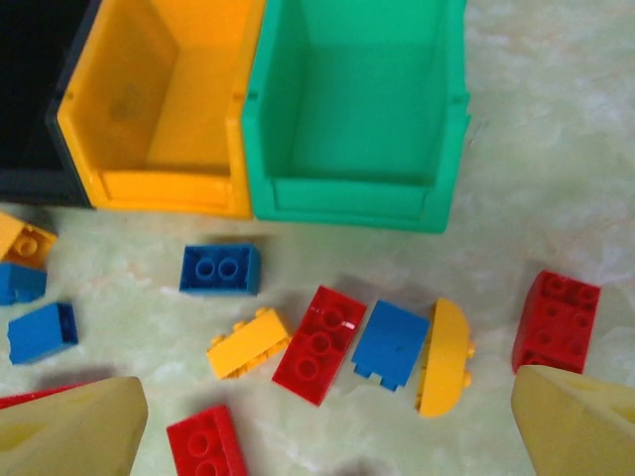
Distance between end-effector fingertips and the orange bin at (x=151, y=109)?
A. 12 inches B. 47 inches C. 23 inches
A. 12 inches
